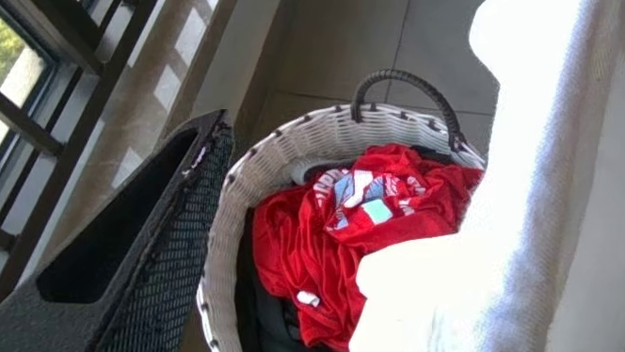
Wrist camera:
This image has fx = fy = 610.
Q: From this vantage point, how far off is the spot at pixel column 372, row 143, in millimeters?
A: 780 mm.
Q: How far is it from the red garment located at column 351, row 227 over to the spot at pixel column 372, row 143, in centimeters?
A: 14.9 cm.
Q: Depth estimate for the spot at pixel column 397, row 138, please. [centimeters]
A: 75.2 cm.
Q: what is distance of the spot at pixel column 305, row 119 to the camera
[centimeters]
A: 75.9 cm.
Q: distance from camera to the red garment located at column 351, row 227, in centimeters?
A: 67.3 cm.
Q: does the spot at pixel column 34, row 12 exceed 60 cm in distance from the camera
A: Yes.
